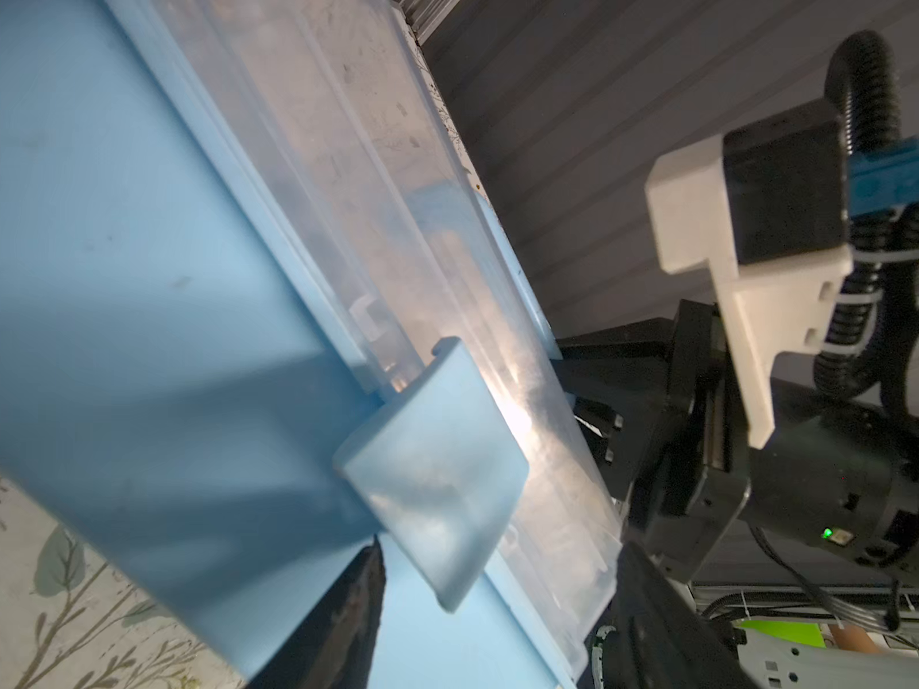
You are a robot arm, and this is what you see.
How far does the hand need to go straight ahead to be even with the blue latch @ [889, 173]? Use a full sentence. Answer: Measured along the approach axis, the fingertips are short of the blue latch @ [889, 173] by 4.3 cm.
Say the move that gets the fingers lined up with the blue latch @ [889, 173]. Use a full sentence. Answer: Along its own axes, the gripper should go toward the blue latch @ [889, 173] by 10.0 cm to the right and 8.0 cm up.
